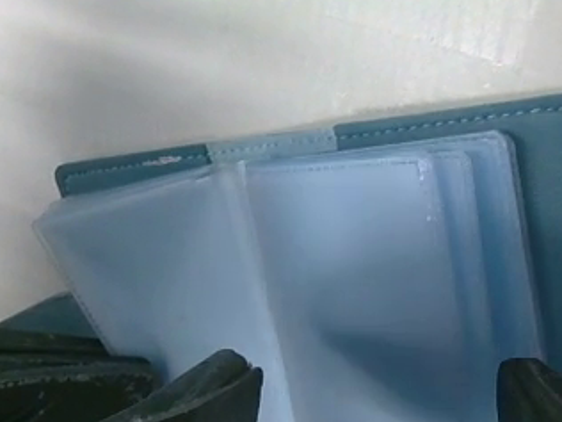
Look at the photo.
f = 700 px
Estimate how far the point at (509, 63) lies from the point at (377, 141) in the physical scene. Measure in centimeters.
3.6cm.
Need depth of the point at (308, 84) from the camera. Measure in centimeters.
17.4cm.
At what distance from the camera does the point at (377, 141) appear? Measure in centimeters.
16.7cm.
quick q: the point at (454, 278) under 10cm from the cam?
No.
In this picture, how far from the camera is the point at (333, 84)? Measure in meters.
0.170m.
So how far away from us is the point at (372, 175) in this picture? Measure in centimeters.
16.2cm.
